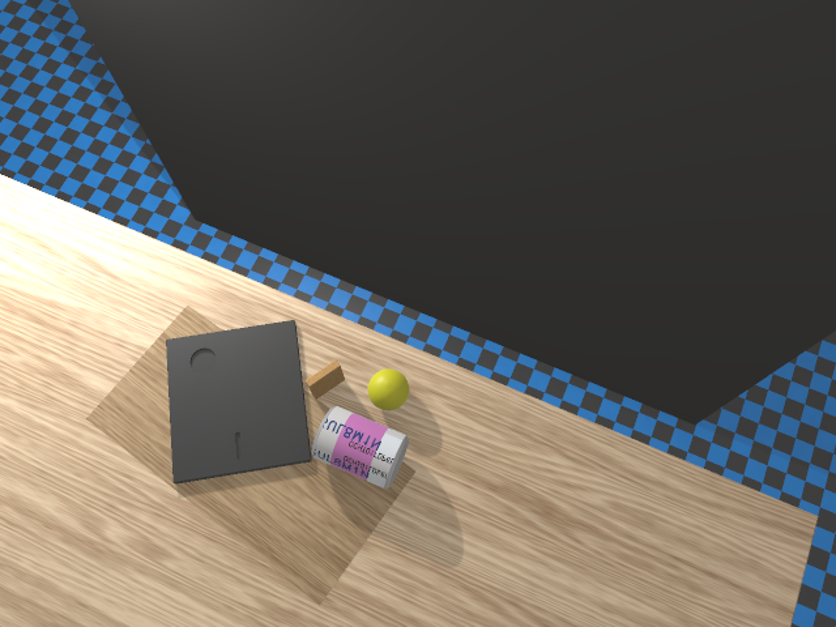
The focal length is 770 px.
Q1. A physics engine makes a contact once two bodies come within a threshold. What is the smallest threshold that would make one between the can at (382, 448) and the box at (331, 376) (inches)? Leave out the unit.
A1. 1.4

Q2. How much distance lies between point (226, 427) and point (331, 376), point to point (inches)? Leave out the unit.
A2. 6.3

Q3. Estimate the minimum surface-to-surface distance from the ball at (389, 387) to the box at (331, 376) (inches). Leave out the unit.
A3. 1.5

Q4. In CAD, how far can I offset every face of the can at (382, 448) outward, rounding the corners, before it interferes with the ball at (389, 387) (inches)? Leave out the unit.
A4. 0.9

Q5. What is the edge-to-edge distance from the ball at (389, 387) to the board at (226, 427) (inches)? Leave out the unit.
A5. 3.5

